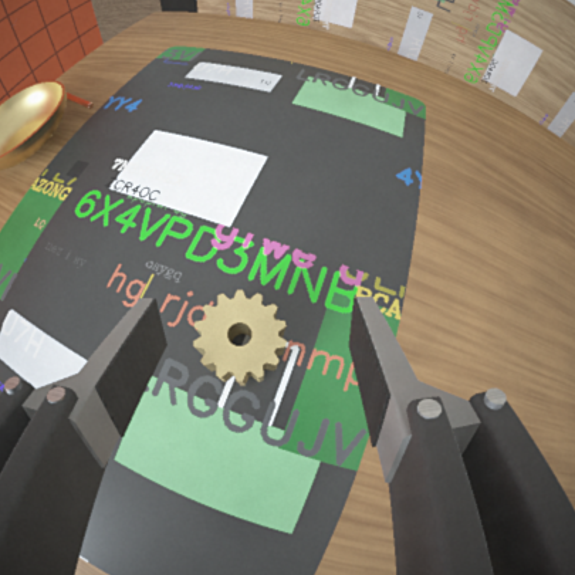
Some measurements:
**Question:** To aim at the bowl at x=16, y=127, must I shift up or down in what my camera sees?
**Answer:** up

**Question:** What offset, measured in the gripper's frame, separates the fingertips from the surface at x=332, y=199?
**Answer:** right 1.6 in; up 0.5 in; forward 4.9 in

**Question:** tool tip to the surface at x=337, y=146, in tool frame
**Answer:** right 1.9 in; up 1.8 in; forward 6.5 in

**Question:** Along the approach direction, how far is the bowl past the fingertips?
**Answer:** 7.1 in

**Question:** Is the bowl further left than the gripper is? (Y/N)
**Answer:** Y

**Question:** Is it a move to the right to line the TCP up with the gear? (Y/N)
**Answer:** N

